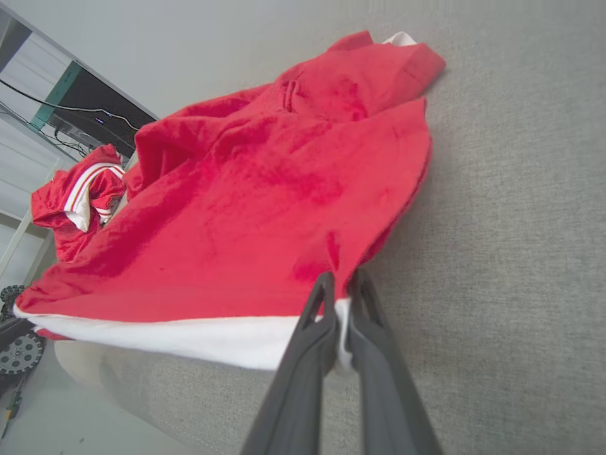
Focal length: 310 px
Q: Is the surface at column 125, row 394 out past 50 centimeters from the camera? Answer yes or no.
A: no
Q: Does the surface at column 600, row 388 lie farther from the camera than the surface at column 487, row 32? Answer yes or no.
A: no
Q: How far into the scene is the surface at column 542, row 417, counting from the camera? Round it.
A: 10 centimeters
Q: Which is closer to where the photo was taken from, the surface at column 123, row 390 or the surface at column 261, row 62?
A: the surface at column 123, row 390
